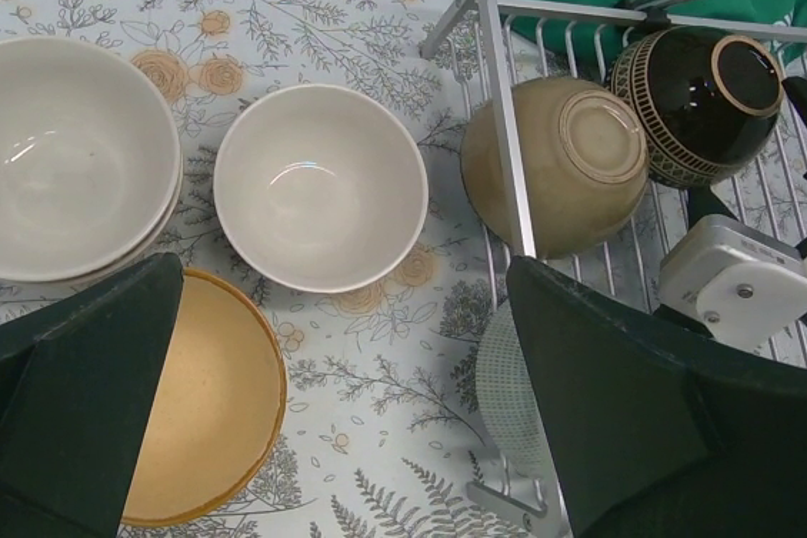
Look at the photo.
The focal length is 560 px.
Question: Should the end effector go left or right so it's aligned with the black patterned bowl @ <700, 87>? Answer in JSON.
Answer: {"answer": "right"}

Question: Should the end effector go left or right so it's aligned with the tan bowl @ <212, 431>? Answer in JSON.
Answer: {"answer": "left"}

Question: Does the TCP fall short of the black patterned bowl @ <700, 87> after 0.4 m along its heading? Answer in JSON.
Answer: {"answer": false}

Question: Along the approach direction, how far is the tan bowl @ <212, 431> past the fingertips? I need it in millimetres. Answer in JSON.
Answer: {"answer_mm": 8}

